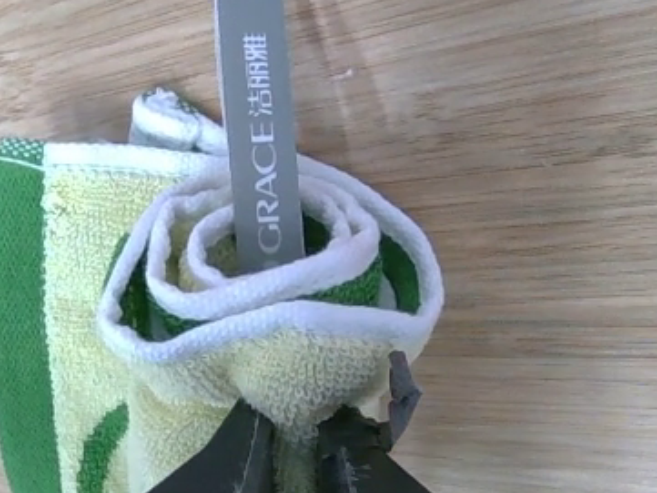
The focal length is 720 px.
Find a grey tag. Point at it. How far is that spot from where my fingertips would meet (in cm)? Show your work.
Where the fingertips would meet: pixel (298, 409), depth ≈ 14.9 cm
Grey tag: pixel (250, 10), depth ≈ 12.7 cm
Forward = object depth - fingertip depth = 12.7 - 14.9 = -2.2 cm
Right of the fingertips ≈ -0.8 cm
Down from the fingertips ≈ -7.4 cm
Total distance = sqrt(forward^2 + right^2 + down^2) = sqrt((-2.2)^2 + (-0.8)^2 + (-7.4)^2) = 7.8 cm
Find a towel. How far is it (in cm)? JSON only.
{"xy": [124, 328], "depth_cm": 12.9}
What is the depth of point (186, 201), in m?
0.136
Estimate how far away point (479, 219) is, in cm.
13.8
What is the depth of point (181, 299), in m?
0.121
